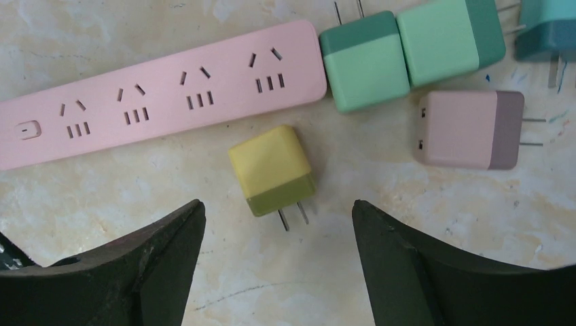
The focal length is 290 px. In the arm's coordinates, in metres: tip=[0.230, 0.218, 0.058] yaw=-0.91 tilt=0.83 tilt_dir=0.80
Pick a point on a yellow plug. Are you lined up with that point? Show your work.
Yellow plug: at (272, 170)
Where the gripper would land, going straight down: (286, 199)
Error right in the image ~ -0.009 m
Error up in the image ~ 0.017 m
Image right, in the arm's axes = (cos(yaw), sin(yaw)) = (cos(-0.91), sin(-0.91)) = (0.614, -0.790)
Image up, in the arm's axes = (-sin(yaw), cos(yaw)) = (0.790, 0.614)
Move = error right * image right + error up * image up = -0.009 * (0.614, -0.790) + 0.017 * (0.790, 0.614) = (0.008, 0.018) m
Target = tip + move = (0.230, 0.218) + (0.008, 0.018) = (0.238, 0.236) m
Distance to move = sqrt(0.008**2 + 0.018**2) = 0.01970 m
Lined up (within 0.02 m)? 0.01970 < 0.02, so yes
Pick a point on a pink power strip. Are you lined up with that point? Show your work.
Pink power strip: at (163, 102)
Where the gripper would land, going straight down: (286, 199)
Error right in the image ~ -0.073 m
Error up in the image ~ 0.056 m
Image right, in the arm's axes = (cos(yaw), sin(yaw)) = (cos(-0.91), sin(-0.91)) = (0.614, -0.790)
Image up, in the arm's axes = (-sin(yaw), cos(yaw)) = (0.790, 0.614)
Move = error right * image right + error up * image up = -0.073 * (0.614, -0.790) + 0.056 * (0.790, 0.614) = (-0.001, 0.092) m
Target = tip + move = (0.230, 0.218) + (-0.001, 0.092) = (0.229, 0.310) m
Distance to move = sqrt((-0.001)**2 + 0.092**2) = 0.092 m
Lined up (within 0.02 m)? 0.092 >= 0.02, so no
